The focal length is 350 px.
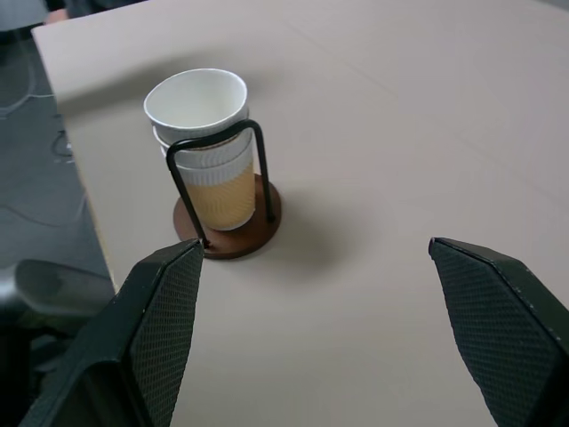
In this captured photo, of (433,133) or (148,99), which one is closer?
(148,99)

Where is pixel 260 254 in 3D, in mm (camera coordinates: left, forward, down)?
(18, 307, 35)

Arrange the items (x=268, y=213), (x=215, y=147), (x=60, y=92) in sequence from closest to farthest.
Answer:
(x=215, y=147), (x=268, y=213), (x=60, y=92)

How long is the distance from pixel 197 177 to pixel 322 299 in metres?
0.13

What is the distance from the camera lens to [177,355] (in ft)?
0.25

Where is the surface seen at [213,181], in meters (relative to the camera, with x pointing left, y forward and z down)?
(0.049, 0.258, -0.025)

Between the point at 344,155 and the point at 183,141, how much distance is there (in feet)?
0.67

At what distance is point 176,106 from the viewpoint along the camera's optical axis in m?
0.26

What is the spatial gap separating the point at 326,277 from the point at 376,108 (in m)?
0.25

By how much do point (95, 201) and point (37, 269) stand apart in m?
0.18

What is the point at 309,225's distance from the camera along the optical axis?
1.062 ft

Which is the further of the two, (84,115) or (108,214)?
(84,115)

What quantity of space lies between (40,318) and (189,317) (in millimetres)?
438

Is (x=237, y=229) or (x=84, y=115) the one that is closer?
(x=237, y=229)

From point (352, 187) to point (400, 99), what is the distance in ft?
0.56

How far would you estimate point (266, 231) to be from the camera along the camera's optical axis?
1.039ft

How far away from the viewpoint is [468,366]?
84mm

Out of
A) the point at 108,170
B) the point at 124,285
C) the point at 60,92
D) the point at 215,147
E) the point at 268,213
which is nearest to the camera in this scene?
the point at 124,285

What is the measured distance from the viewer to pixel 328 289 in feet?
0.93

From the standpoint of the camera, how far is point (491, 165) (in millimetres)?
358

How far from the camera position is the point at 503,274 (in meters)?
0.07

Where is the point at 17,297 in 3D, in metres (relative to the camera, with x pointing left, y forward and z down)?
(0.310, 0.407, 0.096)

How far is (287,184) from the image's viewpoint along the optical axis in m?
0.36
